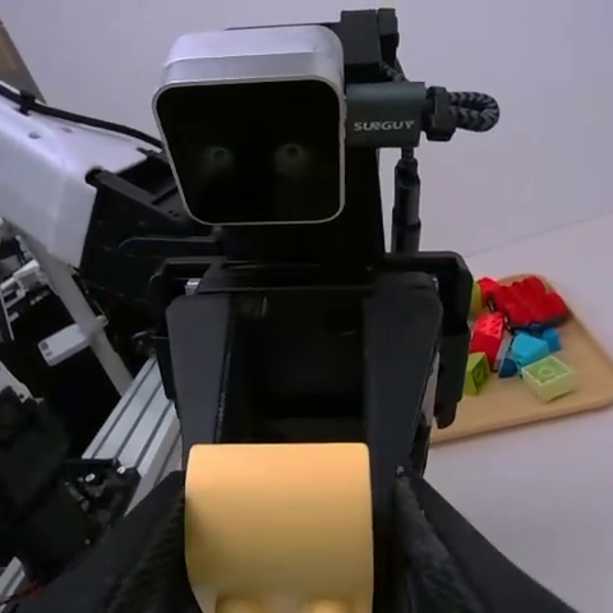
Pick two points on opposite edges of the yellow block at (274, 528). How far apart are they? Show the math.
True span: about 3.1 cm
Edge pixels: (185, 528), (370, 528)
Span in the image = 370 - 185 = 185 px
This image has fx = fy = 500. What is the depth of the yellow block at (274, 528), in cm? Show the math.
Distance = focal length * true span / span in the image = 500 * 3.1 / 185 = 8.4 cm
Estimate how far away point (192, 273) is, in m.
0.167
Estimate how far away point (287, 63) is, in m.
0.108
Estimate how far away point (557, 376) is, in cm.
44.6
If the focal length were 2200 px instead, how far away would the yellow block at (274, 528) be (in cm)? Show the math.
Distance = focal length * true span / span in the image = 2200 * 3.1 / 185 = 36.9 cm
